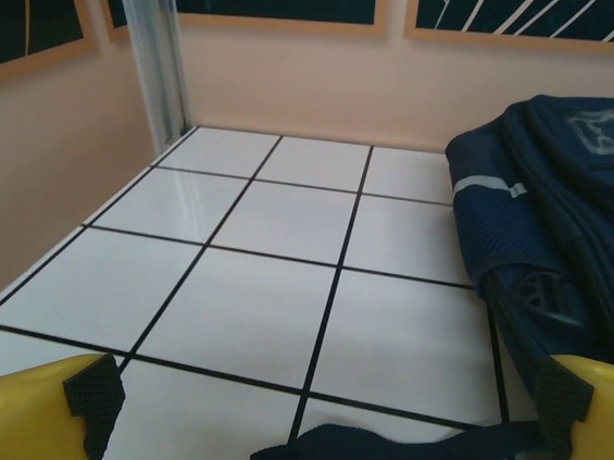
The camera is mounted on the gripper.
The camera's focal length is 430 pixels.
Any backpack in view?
Yes.
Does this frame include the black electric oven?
No.
